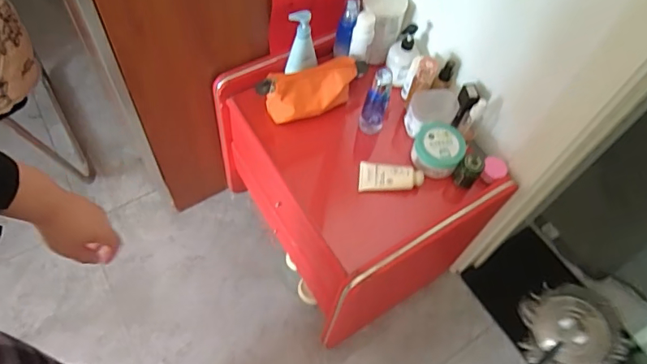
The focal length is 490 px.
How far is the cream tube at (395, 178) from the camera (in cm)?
94.1
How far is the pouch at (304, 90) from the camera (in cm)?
99.7
